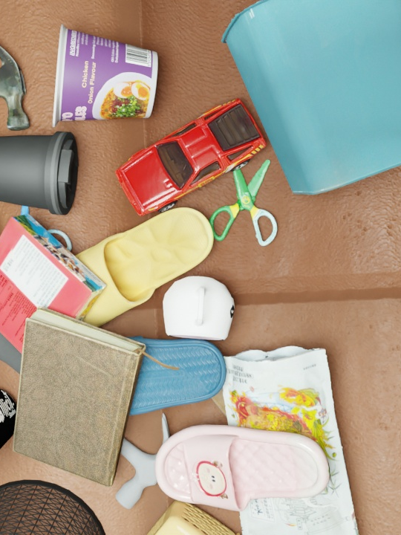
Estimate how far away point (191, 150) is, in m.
0.852
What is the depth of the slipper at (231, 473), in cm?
83.5
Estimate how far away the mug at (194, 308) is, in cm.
85.0
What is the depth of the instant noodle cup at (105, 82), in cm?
86.2
